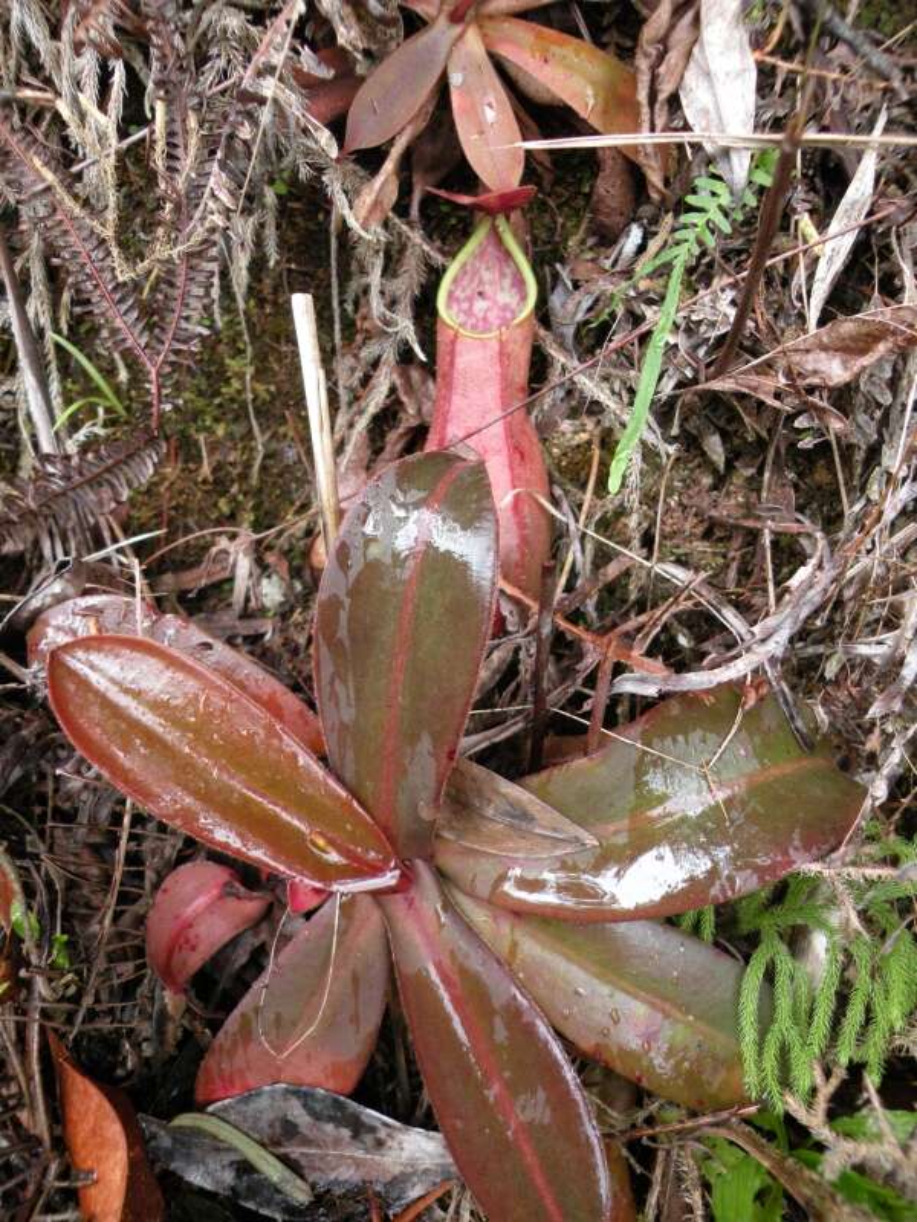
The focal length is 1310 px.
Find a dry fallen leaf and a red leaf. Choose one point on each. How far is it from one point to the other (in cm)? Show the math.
Dry fallen leaf: at (844, 222), depth ≈ 41.1 cm
Red leaf: at (676, 816), depth ≈ 38.0 cm
Difference in the image plane ≈ 19.0 cm
Depth difference = 41.1 - 38.0 = 3.1 cm
Total distance = sqrt(difference in the image plane^2 + depth difference^2) = sqrt(19.0^2 + 3.1^2) = 19.3 cm
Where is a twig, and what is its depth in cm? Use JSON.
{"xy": [318, 416], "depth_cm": 41.0}
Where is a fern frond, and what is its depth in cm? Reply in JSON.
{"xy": [676, 260], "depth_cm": 40.5}
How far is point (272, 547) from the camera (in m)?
0.455
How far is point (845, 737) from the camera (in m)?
0.407
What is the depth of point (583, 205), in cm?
44.2
